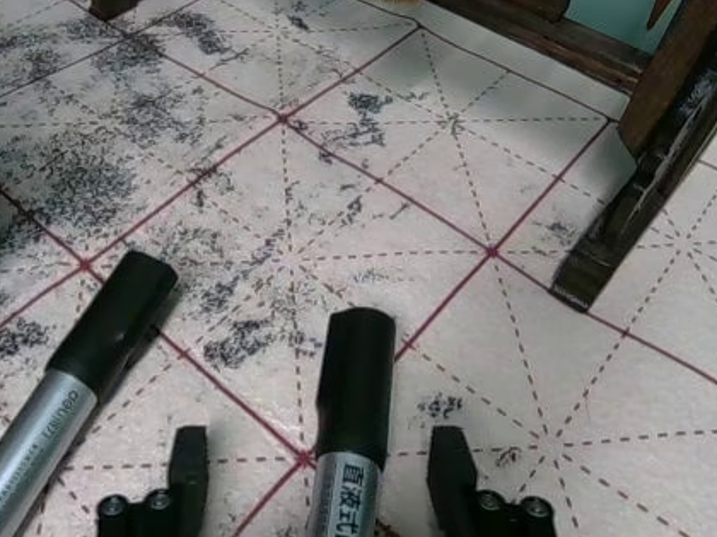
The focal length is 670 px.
(1) I'm trying to tell which is farther from the camera, the spot at pixel (x=571, y=38) or the marker at (x=355, y=418).
Solution: I'd go with the spot at pixel (x=571, y=38).
(2) How far away from the viewer does the spot at pixel (x=576, y=389) sit, in m?
Solution: Around 0.213 m.
(3) I'm trying to tell which is farther from the camera, the spot at pixel (x=705, y=101) or the spot at pixel (x=197, y=120).
Solution: The spot at pixel (x=197, y=120) sits farther back.
(4) Which sits closer to the camera, the spot at pixel (x=347, y=55) or the spot at pixel (x=110, y=534), in this frame?
Solution: The spot at pixel (x=110, y=534), it seems.
(5) So how far is the spot at pixel (x=110, y=534) from the spot at pixel (x=705, y=101), in m?
Solution: It comes to 0.190 m.
(6) camera to the spot at pixel (x=275, y=82) distance pls
Use m.
Solution: Its depth is about 0.293 m.
